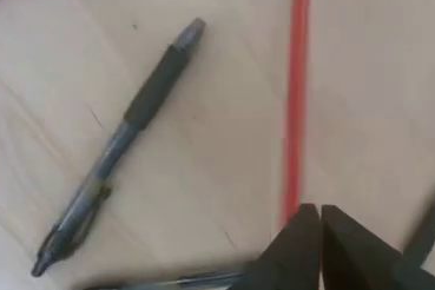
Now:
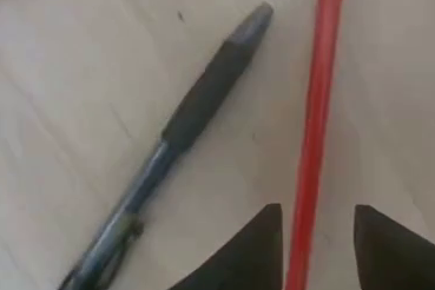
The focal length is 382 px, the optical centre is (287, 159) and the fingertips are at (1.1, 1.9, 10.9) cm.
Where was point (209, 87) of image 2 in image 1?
[159, 81]
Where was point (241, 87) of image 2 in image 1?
[183, 80]
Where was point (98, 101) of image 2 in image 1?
[70, 92]
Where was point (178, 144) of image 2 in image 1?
[137, 123]
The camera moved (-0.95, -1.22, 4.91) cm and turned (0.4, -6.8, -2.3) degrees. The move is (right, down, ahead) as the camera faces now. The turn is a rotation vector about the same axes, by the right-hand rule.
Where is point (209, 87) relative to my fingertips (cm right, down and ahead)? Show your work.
Match in image 1: (159, 81)
Lens distortion: small
With the camera's turn undone = (159, 81) rotated by (-0.4, 6.8, 2.3) degrees = (211, 82)
Disparity in y = 82 - 87 = -5 px, too small to triangulate
Depth by eye ≈ 13.0 cm
Right of the camera = (x - centre x) * depth / focal length = (209 - 287) * 13.0 / 382 = -2.7 cm
Down from the camera = (y - centre y) * depth / focal length = (87 - 159) * 13.0 / 382 = -2.5 cm
Offset = (right, down, depth) - fingertips = (-2.7, -2.5, 13.0) - (1.1, 1.9, 10.9) = (-3.8, -4.4, 2.1) cm
Between the fingers? no
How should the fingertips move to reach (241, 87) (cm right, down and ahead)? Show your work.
Match in image 1: (183, 80)
Lens distortion: small
With the camera's turn undone = (183, 80) rotated by (-0.4, 6.8, 2.3) degrees = (234, 82)
Disparity in x = 234 - 241 = -7 px, too small to triangulate
Depth by eye ≈ 13.4 cm
Right of the camera = (x - centre x) * depth / focal length = (241 - 287) * 13.4 / 382 = -1.6 cm
Down from the camera = (y - centre y) * depth / focal length = (87 - 159) * 13.4 / 382 = -2.5 cm
Offset = (right, down, depth) - fingertips = (-1.6, -2.5, 13.4) - (1.1, 1.9, 10.9) = (-2.7, -4.4, 2.5) cm
Between the fingers? no
